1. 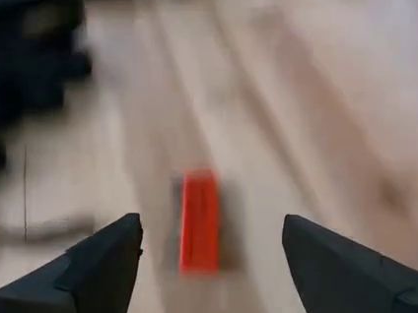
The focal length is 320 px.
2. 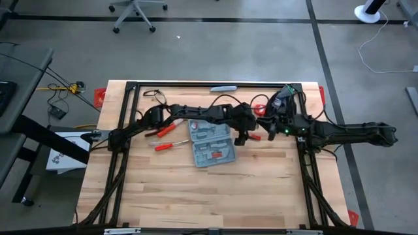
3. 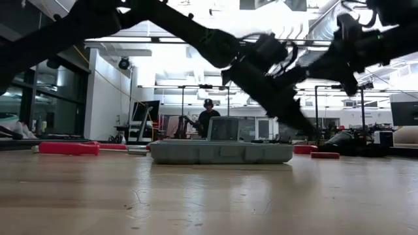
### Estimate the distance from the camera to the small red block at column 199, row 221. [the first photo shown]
158 millimetres

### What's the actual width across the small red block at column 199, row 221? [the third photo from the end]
19 millimetres

